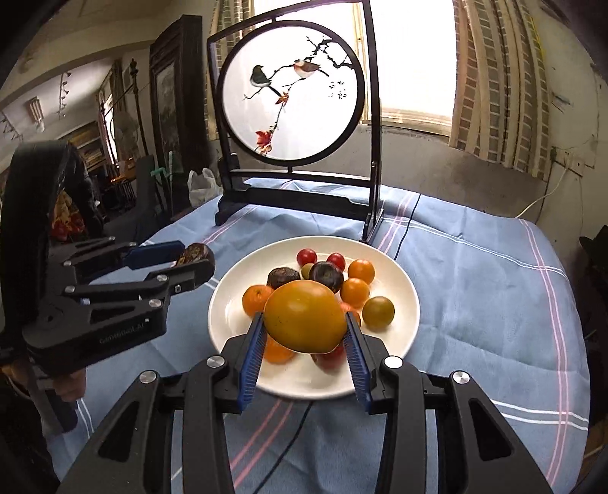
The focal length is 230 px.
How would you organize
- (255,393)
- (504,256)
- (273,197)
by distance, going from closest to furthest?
(255,393)
(504,256)
(273,197)

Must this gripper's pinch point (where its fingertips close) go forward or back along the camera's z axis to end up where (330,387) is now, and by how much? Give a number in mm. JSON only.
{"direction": "forward", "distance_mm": 68}

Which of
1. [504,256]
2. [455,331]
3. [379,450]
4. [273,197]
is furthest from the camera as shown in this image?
[273,197]

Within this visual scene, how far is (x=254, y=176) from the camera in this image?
479 millimetres

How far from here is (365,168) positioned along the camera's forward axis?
104.6 centimetres

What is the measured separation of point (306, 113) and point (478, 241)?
0.41 m

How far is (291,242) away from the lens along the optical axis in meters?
0.37

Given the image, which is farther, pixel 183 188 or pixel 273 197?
pixel 183 188

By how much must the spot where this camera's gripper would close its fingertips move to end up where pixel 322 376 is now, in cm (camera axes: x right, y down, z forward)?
(1.6, 8.3, 8.8)

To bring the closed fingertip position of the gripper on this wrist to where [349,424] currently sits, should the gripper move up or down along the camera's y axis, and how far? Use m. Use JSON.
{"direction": "down", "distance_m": 0.119}

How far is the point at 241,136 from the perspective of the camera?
427mm

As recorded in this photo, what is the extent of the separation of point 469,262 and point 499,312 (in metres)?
0.12

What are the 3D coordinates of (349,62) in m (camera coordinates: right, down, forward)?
(0.070, -0.315, 0.274)

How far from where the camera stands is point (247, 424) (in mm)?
184

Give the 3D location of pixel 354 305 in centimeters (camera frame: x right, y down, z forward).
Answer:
(5.9, 5.6, 27.3)

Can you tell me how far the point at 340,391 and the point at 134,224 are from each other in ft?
6.68

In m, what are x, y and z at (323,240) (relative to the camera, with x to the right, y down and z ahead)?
(0.029, -0.029, 0.370)

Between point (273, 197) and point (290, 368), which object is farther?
point (273, 197)

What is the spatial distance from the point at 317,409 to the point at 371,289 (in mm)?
175

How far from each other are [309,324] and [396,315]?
197 millimetres

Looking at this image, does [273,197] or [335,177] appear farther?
[273,197]

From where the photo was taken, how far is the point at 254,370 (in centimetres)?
8.7

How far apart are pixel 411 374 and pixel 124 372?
339mm

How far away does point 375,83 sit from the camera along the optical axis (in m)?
0.27

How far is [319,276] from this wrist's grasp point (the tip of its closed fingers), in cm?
14.8

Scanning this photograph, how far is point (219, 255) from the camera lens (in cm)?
40.6

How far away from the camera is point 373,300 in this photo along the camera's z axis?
255 millimetres
